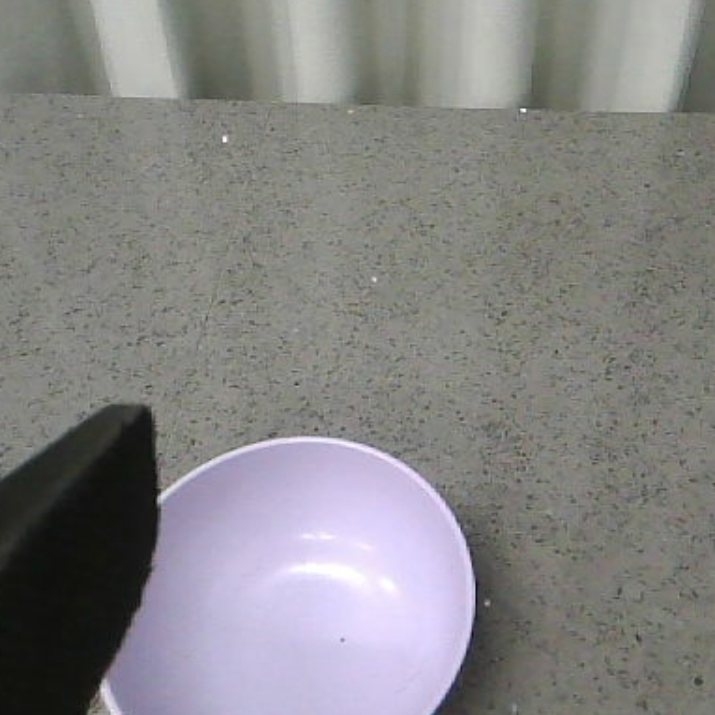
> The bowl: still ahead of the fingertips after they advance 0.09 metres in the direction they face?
Yep.
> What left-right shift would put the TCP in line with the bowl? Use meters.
Left: 0.055 metres.
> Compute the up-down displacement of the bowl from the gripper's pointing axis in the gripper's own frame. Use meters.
Down: 0.199 metres.
